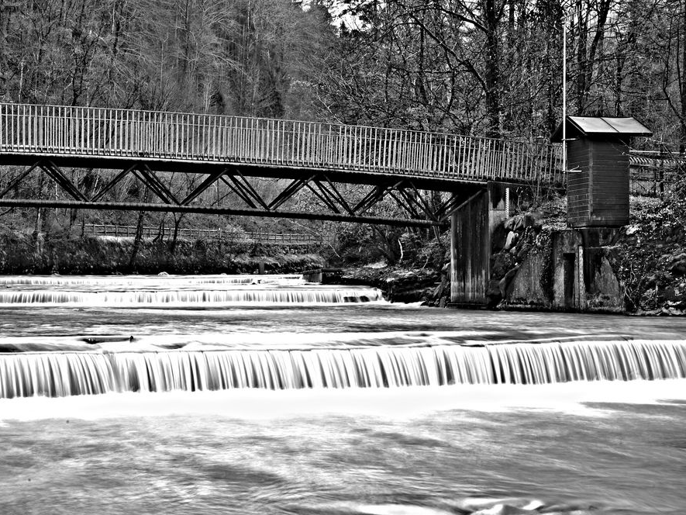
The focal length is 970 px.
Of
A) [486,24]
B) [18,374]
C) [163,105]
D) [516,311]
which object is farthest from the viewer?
[163,105]

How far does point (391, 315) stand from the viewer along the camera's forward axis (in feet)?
84.9

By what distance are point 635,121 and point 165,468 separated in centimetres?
2203

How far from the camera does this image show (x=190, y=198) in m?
27.3

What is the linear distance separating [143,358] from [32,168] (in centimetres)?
1298

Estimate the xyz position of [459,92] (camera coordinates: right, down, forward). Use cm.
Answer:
(446, -632, 3710)

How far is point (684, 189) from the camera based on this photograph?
24.2 metres

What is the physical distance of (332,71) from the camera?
38.5 meters

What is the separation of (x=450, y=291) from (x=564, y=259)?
5.71 metres

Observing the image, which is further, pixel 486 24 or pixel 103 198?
pixel 103 198

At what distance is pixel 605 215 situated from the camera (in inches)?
1047

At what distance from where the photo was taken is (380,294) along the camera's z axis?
35.5 metres

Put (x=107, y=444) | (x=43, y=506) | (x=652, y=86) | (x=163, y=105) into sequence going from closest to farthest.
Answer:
(x=43, y=506)
(x=107, y=444)
(x=652, y=86)
(x=163, y=105)

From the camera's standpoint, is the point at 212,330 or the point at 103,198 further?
the point at 103,198

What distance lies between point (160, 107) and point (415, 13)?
28.3 meters

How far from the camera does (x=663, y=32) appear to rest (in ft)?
114

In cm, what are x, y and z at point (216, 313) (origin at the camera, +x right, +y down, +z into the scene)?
(-340, 151, 2597)

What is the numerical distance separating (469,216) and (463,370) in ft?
51.4

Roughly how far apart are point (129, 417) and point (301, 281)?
3389cm

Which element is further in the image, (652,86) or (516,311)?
(652,86)

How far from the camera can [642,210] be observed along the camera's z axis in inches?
1041

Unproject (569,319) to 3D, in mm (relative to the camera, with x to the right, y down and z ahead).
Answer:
(5355, 1458, 22885)

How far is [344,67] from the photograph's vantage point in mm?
38908
